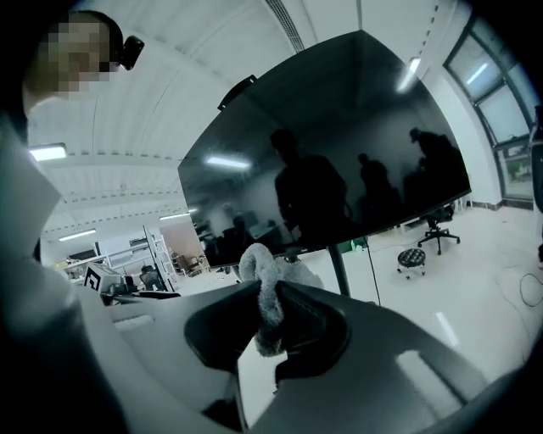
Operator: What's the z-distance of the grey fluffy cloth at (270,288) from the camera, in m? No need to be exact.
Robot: 0.09 metres.
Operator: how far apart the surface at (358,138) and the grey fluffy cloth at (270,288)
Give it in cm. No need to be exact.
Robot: 42 centimetres.
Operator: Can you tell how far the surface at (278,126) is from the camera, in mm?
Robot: 382 millimetres.
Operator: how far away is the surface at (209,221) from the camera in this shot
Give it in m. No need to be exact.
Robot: 0.64 metres.
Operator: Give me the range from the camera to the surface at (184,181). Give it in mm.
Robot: 710 millimetres.
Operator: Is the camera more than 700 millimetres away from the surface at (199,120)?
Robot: Yes.
